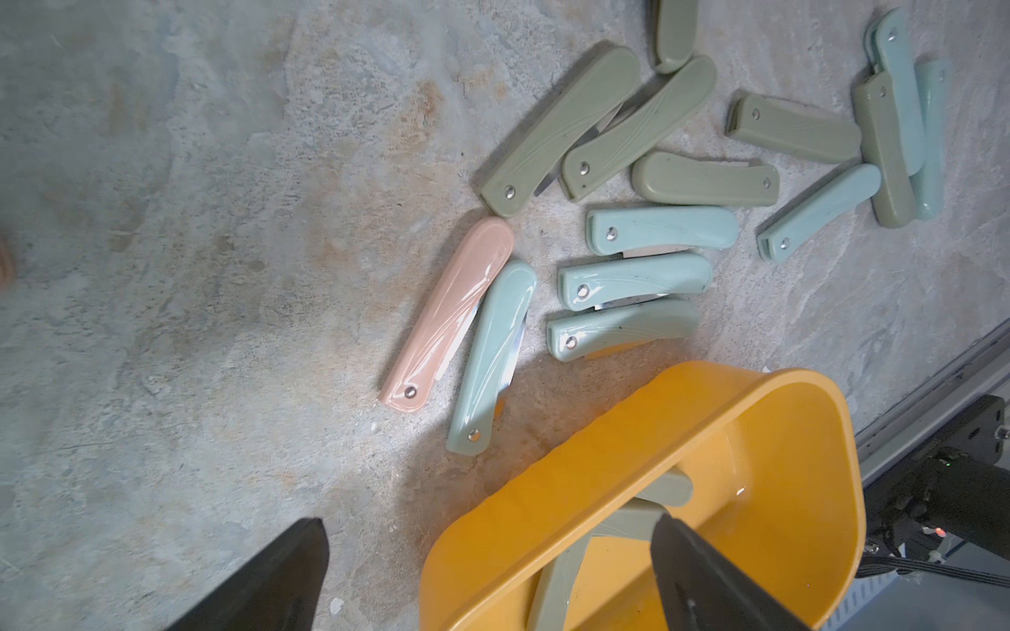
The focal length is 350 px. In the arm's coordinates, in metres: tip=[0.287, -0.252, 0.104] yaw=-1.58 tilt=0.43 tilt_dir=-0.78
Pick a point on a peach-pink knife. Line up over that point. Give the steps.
Peach-pink knife: at (449, 317)
Going straight down, the gripper lands at: (437, 406)
Gap right in the image ≈ 0.004 m
Gap up in the image ≈ 0.044 m
Image right, in the arm's axes = (cos(yaw), sin(yaw)) = (cos(-1.58), sin(-1.58)) = (-0.009, -1.000)
Image up, in the arm's axes = (-sin(yaw), cos(yaw)) = (1.000, -0.009)
Move = gap right · image right + gap up · image up = 0.004 · (-0.009, -1.000) + 0.044 · (1.000, -0.009) = (0.044, -0.004) m
Target = tip + move = (0.287, -0.252) + (0.044, -0.004) = (0.331, -0.256) m
Distance to move = √(0.044² + (-0.004)²) = 0.044 m
Lined up already (within 0.02 m)? 0.044 ≥ 0.02, so no
